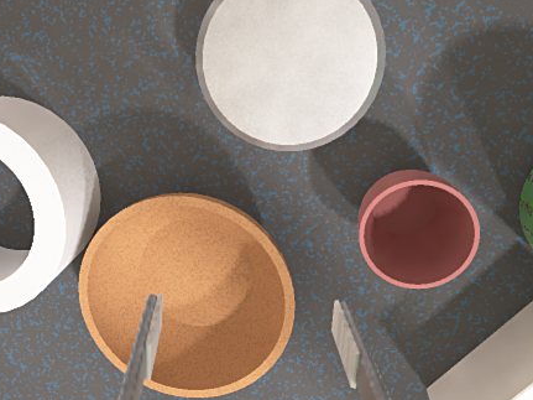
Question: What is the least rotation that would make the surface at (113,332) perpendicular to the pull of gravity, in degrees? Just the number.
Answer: 75

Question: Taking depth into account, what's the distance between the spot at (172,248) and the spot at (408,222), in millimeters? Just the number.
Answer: 128

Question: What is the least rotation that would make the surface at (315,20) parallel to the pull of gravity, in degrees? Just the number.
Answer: 90

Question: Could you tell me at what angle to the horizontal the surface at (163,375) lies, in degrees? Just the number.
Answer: 80

